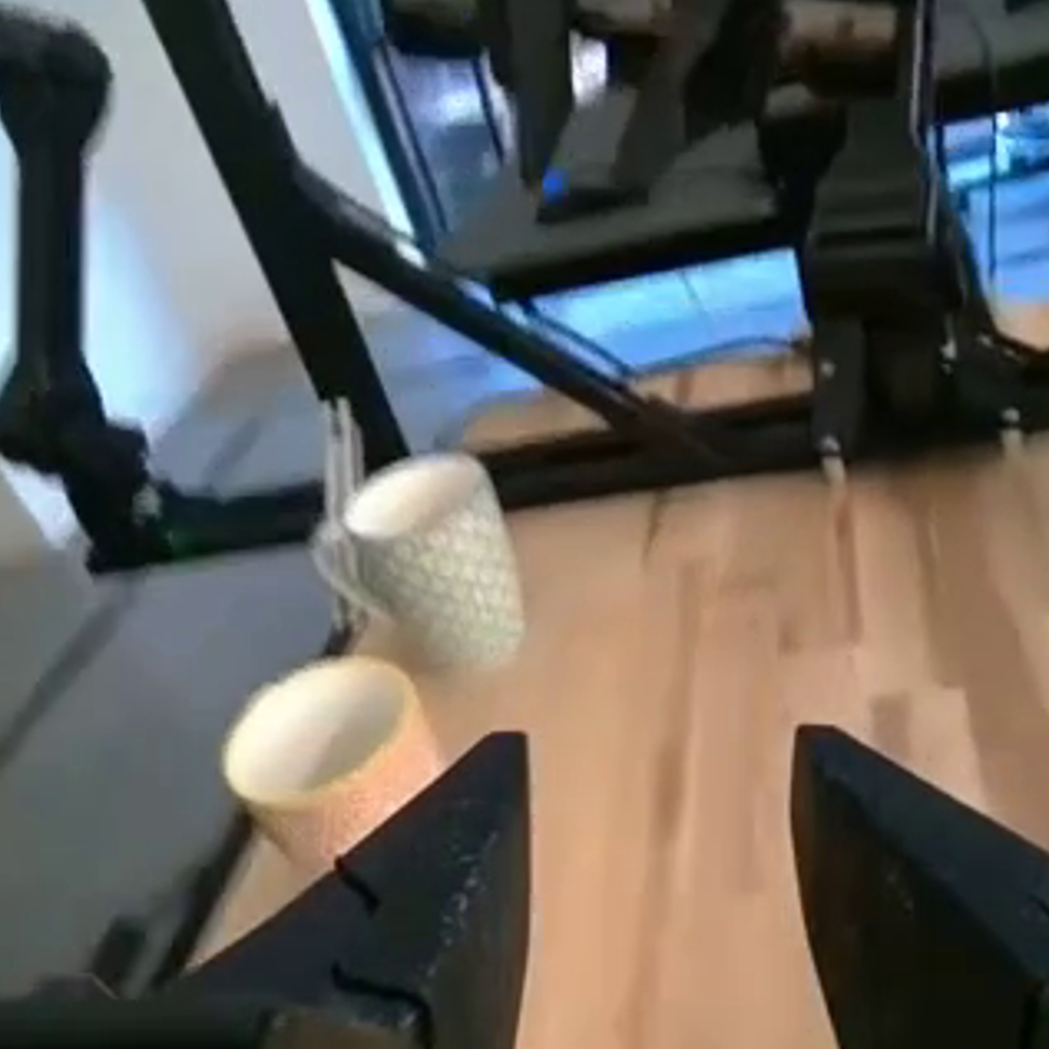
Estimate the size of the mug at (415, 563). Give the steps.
Physical span ≈ 12.0 cm
Endpoints: (391, 466), (442, 668)
Span in pixels = √((442 - 391)² + (668 - 466)²) = 208 px
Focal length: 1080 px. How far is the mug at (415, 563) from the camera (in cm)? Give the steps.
Depth = focal length × physical span / span in pixels = 1080 × 12.0 / 208 = 62.3 cm
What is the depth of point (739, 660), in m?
0.571
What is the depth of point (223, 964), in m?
0.062
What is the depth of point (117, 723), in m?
2.280
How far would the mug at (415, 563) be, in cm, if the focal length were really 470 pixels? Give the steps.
Depth = focal length × physical span / span in pixels = 470 × 12.0 / 208 = 27.1 cm
